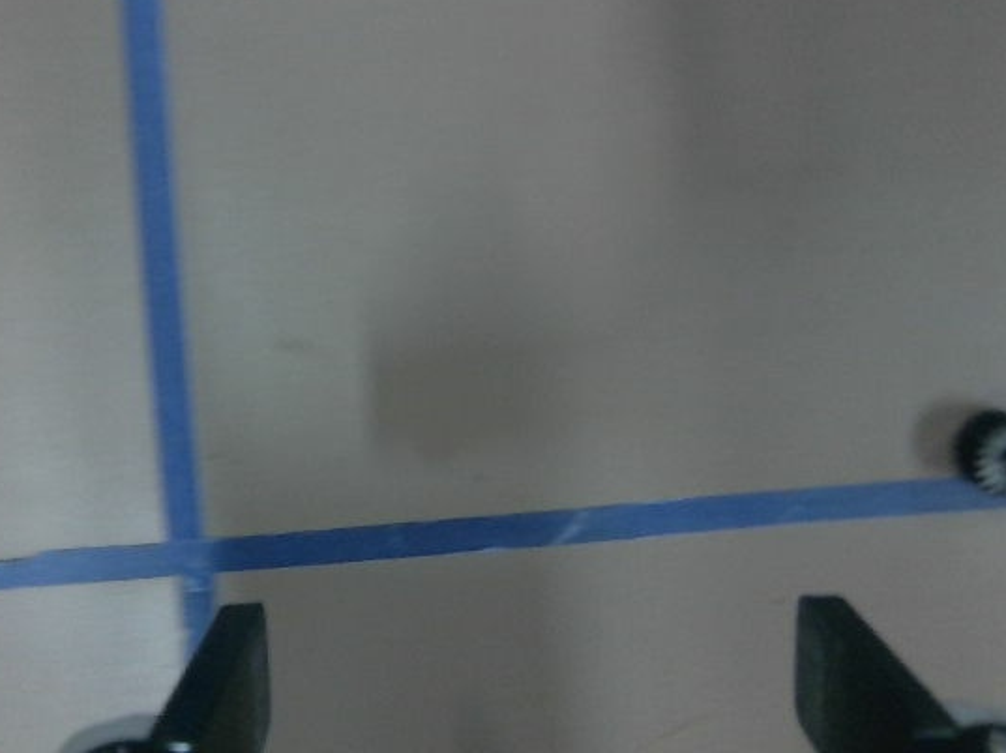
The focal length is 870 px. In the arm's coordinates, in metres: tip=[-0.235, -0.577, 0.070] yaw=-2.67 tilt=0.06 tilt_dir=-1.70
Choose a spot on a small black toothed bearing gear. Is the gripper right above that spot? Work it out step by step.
Small black toothed bearing gear: at (1005, 452)
Going straight down, the gripper lands at: (496, 499)
Error right in the picture: about 0.140 m
Error up in the picture: about 0.011 m
Picture right, in the arm's axes = (cos(yaw), sin(yaw)) = (cos(-2.67), sin(-2.67)) = (-0.891, -0.454)
Picture up, in the arm's axes = (-sin(yaw), cos(yaw)) = (0.454, -0.891)
Move = error right * picture right + error up * picture up = 0.140 * (-0.891, -0.454) + 0.011 * (0.454, -0.891) = (-0.120, -0.073) m
New position = tip + move = (-0.235, -0.577) + (-0.120, -0.073) = (-0.355, -0.650) m
Distance to move = sqrt((-0.120)^2 + (-0.073)^2) = 0.140 m
Lined up (within 0.02 m)? 0.140 >= 0.02, so no
